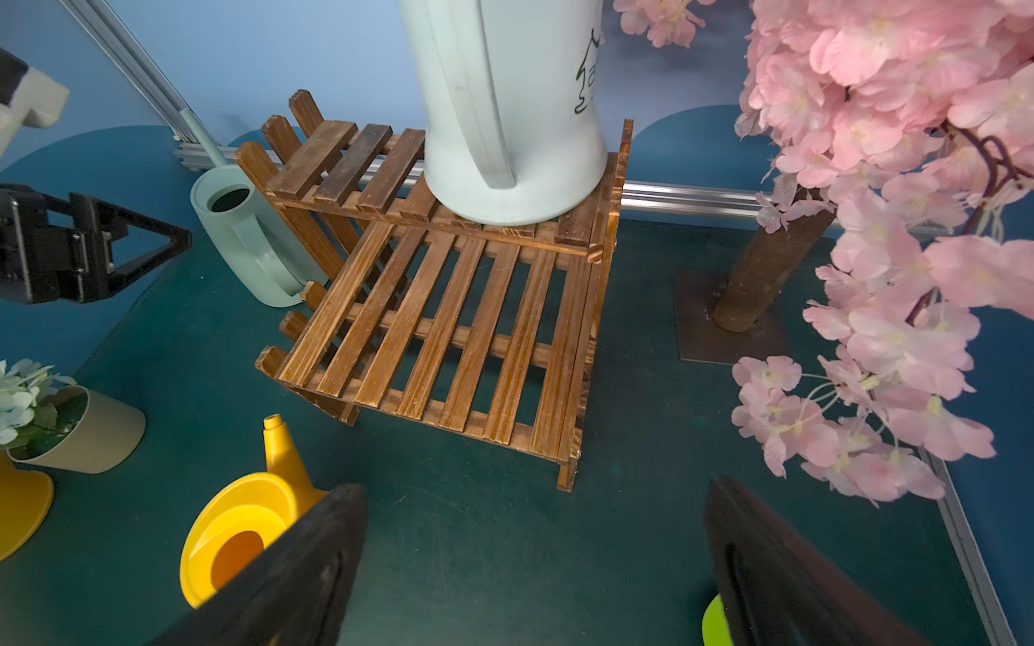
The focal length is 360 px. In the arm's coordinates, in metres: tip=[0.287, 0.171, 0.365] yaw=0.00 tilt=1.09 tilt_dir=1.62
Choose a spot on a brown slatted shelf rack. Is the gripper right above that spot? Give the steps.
Brown slatted shelf rack: pixel (448, 313)
Spot straight below the gripper: (550, 570)
Gap right in the picture: about -0.096 m
Gap up in the picture: about 0.204 m
Picture right, in the arm's axes = (cos(yaw), sin(yaw)) = (cos(0.00), sin(0.00)) = (1.000, 0.000)
Picture up, in the arm's axes = (-sin(yaw), cos(yaw)) = (0.000, 1.000)
Move = gap right * picture right + gap up * picture up = -0.096 * (1.000, 0.000) + 0.204 * (0.000, 1.000) = (-0.096, 0.204) m
Goal = tip + move = (0.287, 0.171) + (-0.096, 0.204) = (0.191, 0.375) m
Length of the move = sqrt((-0.096)^2 + 0.204^2) = 0.225 m
Lined up (within 0.02 m)? 0.225 >= 0.02, so no
